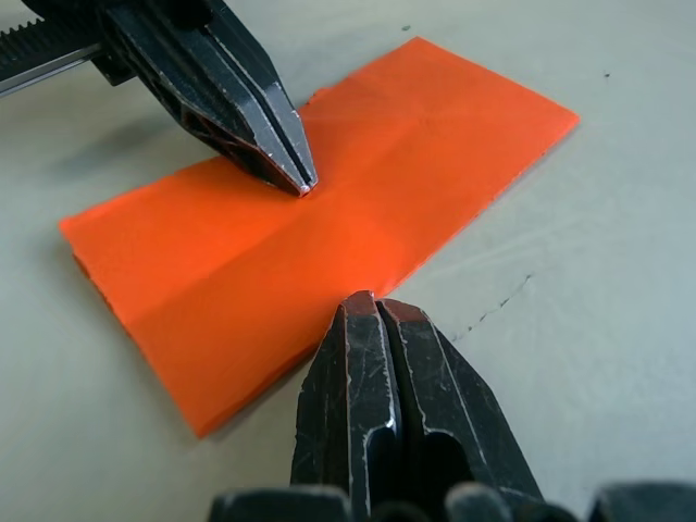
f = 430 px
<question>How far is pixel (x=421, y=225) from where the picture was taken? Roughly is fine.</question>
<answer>Around 0.12m.</answer>
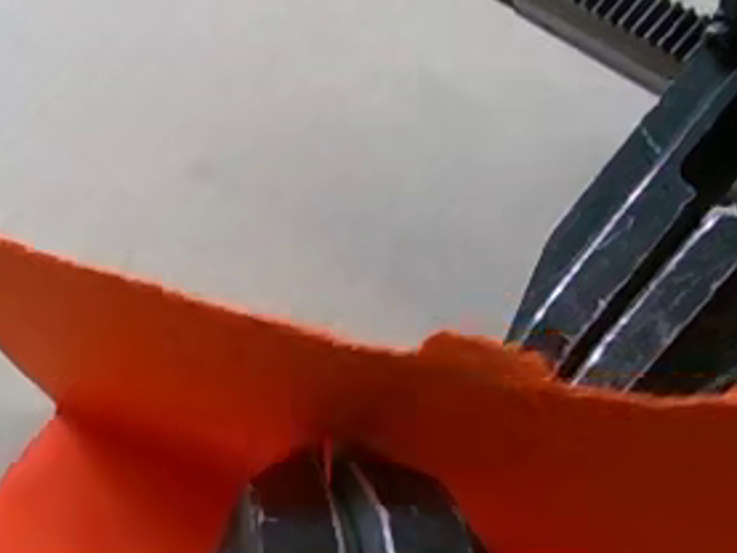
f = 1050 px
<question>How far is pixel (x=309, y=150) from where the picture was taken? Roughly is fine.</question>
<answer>Around 0.21m.</answer>
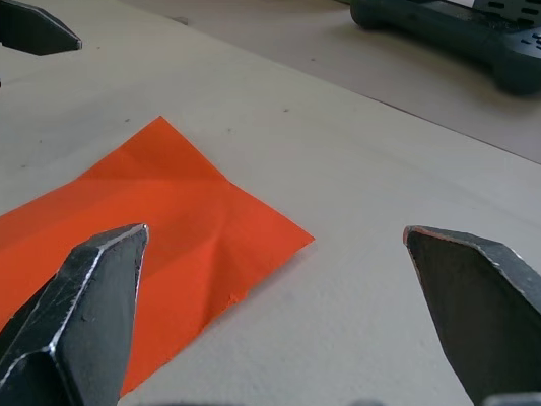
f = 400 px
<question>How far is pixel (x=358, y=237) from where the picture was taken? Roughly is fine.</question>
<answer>Around 0.21m.</answer>
